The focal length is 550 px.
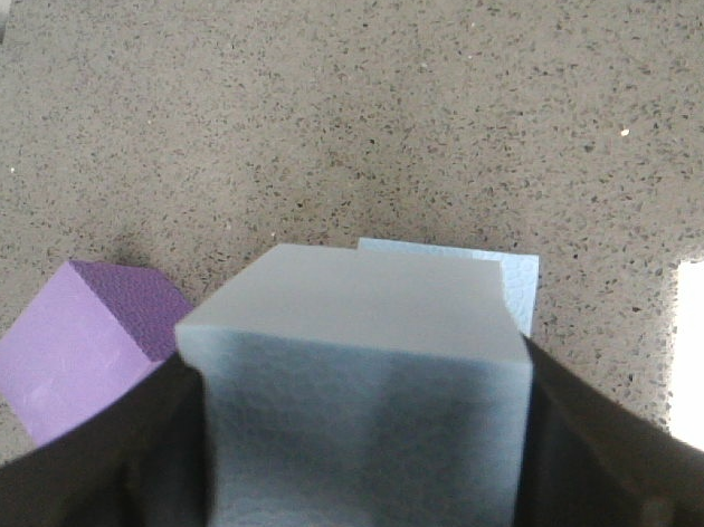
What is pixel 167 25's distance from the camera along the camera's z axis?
0.981ft

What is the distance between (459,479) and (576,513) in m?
0.021

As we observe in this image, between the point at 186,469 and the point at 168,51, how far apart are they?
0.265 meters

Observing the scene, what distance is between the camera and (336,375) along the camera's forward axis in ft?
0.297

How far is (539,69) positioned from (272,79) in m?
0.129

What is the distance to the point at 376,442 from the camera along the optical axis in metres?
0.093

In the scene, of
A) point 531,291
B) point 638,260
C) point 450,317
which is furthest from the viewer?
point 638,260

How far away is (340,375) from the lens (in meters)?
0.090

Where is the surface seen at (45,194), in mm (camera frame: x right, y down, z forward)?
(-173, -39, 311)

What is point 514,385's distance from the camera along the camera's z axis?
87 millimetres

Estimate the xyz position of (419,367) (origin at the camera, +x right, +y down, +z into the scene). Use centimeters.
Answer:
(1.1, 1.7, 8.8)

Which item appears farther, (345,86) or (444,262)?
(345,86)

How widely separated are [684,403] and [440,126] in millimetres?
147

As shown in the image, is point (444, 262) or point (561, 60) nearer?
point (444, 262)

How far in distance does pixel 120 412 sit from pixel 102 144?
0.259m

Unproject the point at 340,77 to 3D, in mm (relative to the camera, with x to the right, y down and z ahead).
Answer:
(-6, -91, 264)

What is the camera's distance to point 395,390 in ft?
0.294

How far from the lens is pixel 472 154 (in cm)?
24.1

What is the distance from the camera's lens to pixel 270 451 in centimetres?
9.6

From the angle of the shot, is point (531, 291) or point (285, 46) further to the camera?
point (285, 46)

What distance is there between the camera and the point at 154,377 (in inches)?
3.64

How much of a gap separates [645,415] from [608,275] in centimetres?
5.5

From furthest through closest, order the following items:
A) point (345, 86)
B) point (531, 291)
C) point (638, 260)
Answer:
point (345, 86), point (638, 260), point (531, 291)
